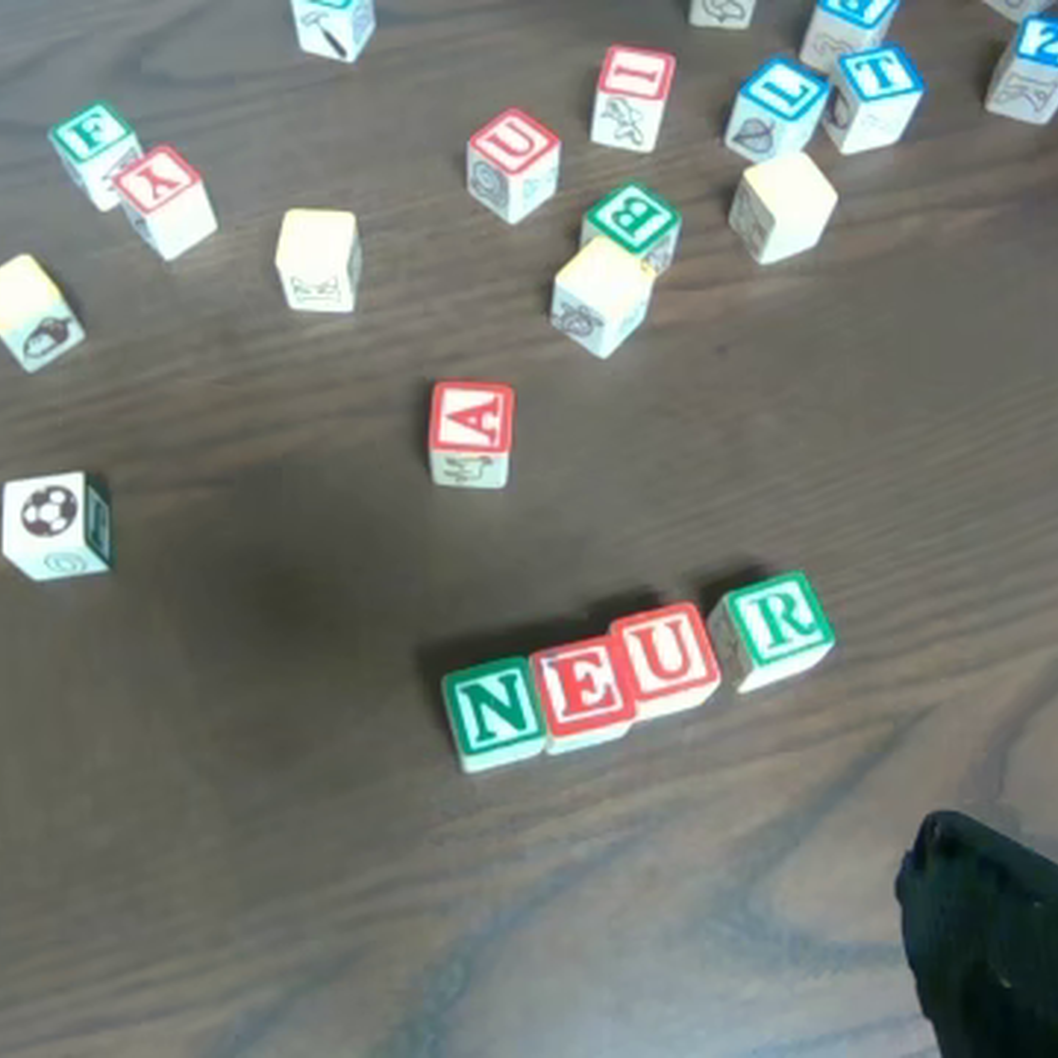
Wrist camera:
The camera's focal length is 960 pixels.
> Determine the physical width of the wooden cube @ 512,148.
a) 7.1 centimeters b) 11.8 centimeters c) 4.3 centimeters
c) 4.3 centimeters
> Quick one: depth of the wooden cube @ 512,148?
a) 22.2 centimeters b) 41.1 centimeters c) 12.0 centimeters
b) 41.1 centimeters
